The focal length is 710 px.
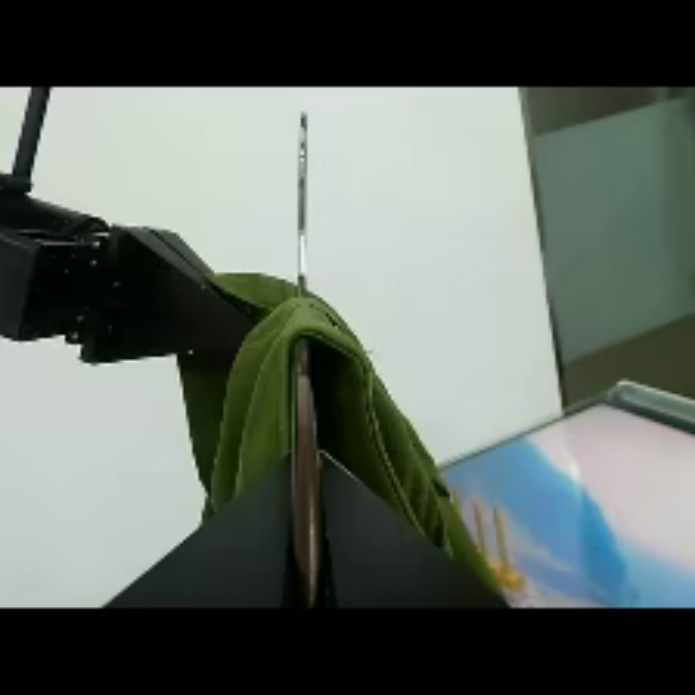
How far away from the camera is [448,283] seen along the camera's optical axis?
1.16m

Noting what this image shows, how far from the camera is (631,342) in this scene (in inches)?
78.04

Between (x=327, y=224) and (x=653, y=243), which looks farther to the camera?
(x=653, y=243)

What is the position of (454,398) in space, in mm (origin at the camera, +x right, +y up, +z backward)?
(261, -24, -1215)

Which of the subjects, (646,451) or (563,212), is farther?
(563,212)

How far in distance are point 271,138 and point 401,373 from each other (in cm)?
42.2

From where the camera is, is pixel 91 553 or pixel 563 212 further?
pixel 563 212

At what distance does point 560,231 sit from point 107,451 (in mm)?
1322

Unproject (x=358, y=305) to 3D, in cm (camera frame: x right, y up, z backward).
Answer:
(8.8, 12.2, -110.4)

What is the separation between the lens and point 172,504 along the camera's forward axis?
106.0 cm

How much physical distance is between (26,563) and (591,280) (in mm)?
1545

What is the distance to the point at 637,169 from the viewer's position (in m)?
1.84

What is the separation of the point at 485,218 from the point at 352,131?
0.27 m

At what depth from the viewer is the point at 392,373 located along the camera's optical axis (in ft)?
3.79

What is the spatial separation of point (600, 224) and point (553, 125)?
0.30 m

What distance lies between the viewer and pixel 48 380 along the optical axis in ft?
3.12

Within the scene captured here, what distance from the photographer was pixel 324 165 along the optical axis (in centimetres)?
103.0

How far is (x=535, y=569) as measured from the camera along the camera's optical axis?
880mm

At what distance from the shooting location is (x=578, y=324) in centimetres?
190.5

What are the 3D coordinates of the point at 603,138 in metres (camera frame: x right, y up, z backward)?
(0.748, 0.611, -1.771)

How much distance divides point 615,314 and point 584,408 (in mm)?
792
